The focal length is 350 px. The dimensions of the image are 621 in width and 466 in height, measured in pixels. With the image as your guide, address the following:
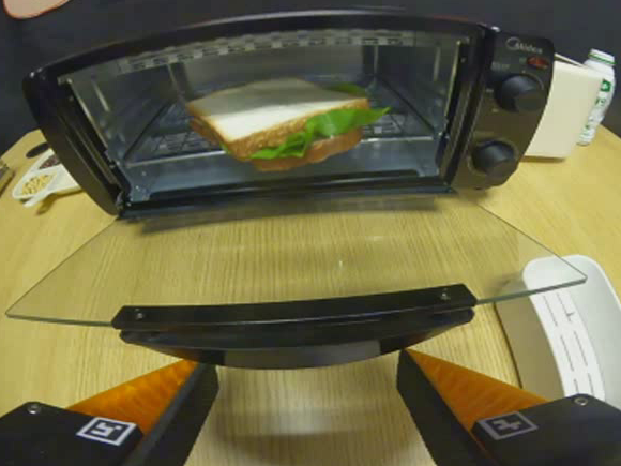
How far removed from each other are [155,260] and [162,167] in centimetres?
9.7

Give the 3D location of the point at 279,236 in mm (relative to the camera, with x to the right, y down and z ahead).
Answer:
(-25, 3, 289)

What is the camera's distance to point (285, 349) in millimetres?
107

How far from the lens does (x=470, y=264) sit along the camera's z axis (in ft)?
0.84

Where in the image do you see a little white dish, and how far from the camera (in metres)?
(42, 182), 0.382 metres

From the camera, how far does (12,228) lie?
1.116ft

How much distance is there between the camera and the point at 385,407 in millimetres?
189

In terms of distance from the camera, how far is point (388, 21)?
6.59 inches

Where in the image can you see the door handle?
(297,320)

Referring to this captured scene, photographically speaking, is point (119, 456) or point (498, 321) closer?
point (119, 456)

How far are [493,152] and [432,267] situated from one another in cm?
11.3

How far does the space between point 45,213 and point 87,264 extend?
14.5 cm

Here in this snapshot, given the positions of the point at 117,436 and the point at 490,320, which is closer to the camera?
the point at 117,436

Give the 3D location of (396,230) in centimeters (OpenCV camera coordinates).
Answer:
(7.1, -0.2, 28.4)

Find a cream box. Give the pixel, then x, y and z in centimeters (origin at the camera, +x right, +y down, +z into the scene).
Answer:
[561,109], at (27.0, -15.4, 28.2)

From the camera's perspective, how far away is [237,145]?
0.21m

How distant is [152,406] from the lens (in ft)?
0.32

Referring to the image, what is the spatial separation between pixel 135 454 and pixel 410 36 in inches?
10.11

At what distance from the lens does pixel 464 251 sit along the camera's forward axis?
0.864 ft

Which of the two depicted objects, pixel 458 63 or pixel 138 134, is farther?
pixel 138 134

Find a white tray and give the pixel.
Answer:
[580,332]
